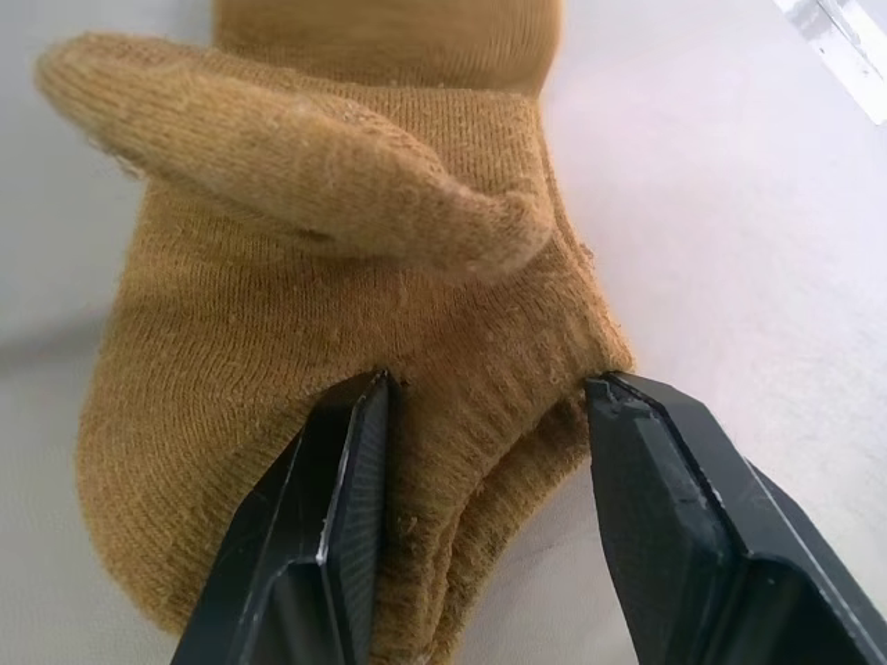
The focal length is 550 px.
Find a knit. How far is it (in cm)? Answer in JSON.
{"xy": [352, 214], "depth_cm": 8.0}
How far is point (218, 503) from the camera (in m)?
0.084
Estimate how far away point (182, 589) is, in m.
0.079
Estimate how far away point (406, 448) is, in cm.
9.1
